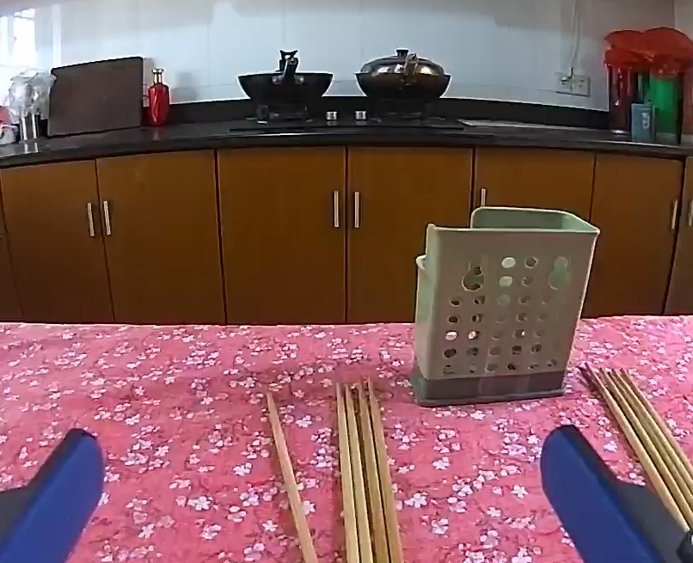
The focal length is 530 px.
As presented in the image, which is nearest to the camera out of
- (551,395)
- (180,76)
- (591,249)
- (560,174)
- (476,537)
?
(476,537)

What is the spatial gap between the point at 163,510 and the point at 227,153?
4.375ft

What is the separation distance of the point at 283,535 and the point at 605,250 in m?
1.68

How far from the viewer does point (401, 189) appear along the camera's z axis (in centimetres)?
155.4

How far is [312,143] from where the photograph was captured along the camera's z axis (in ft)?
4.91

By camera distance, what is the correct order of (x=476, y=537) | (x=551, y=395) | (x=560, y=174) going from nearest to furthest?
(x=476, y=537)
(x=551, y=395)
(x=560, y=174)

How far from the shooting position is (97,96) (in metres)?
1.87

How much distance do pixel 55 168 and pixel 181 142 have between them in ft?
1.43

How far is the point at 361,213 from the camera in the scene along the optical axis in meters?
1.57

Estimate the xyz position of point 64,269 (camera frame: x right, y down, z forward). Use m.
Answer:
(-0.929, -0.042, 1.573)

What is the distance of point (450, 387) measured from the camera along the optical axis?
1.339 ft

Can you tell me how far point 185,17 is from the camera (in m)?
1.87

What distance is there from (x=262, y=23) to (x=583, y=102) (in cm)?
138.9

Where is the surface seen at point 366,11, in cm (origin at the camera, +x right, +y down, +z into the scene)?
(8.8, -106.9, 190.2)

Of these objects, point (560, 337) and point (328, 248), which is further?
point (328, 248)

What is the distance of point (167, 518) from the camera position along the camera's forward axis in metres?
0.28

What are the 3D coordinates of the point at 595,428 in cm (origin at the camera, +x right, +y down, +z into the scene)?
(19.4, 11.3, 36.7)

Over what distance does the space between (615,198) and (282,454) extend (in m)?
1.61

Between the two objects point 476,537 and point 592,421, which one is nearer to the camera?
point 476,537

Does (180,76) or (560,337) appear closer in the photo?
(560,337)

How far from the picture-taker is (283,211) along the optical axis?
155.6 centimetres

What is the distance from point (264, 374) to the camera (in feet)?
1.46

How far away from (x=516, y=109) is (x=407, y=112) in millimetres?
601
